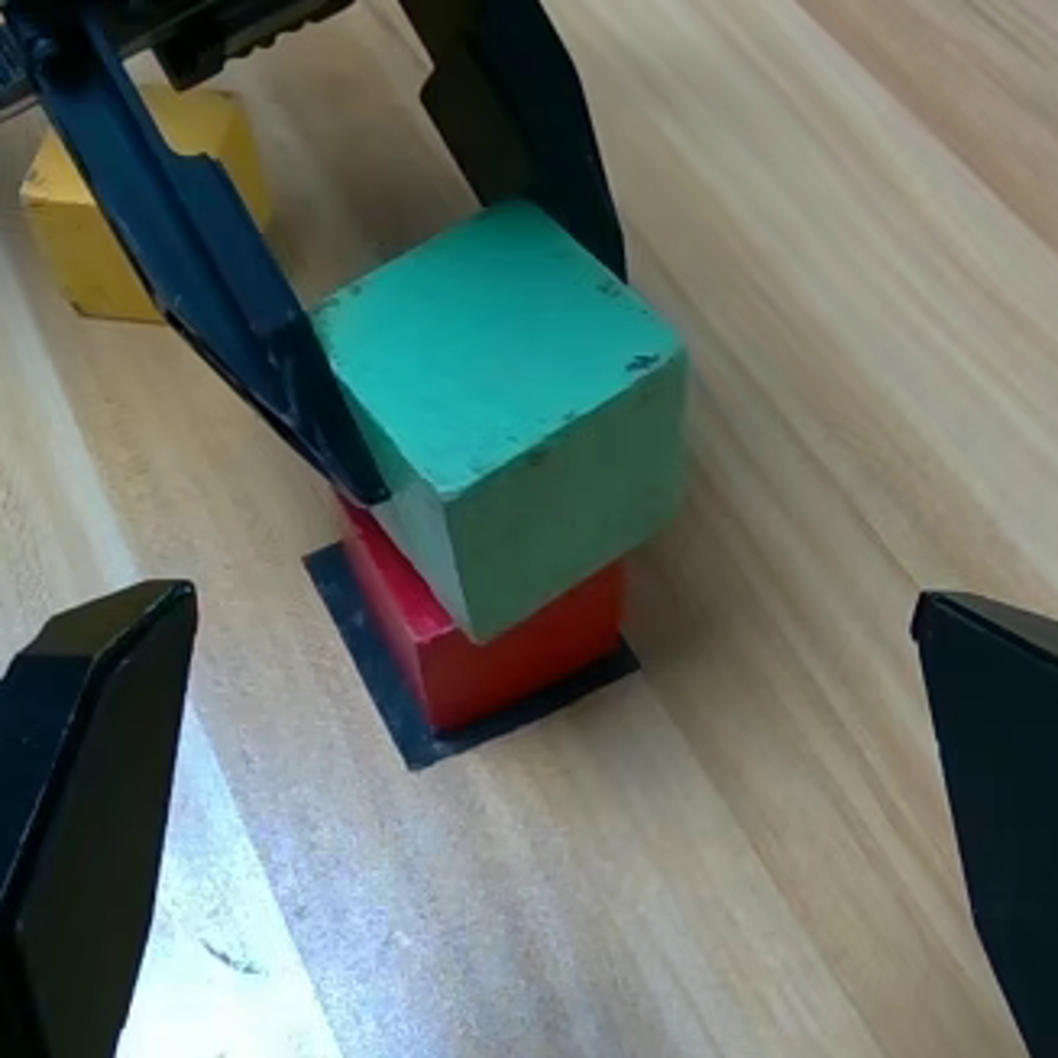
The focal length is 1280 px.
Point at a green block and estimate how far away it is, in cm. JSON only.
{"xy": [512, 383], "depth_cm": 17.6}
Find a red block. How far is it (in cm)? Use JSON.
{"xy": [461, 681], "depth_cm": 23.1}
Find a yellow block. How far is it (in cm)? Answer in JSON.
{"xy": [202, 118], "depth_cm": 28.0}
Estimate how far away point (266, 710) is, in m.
0.25
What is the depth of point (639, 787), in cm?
23.6
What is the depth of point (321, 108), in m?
0.33
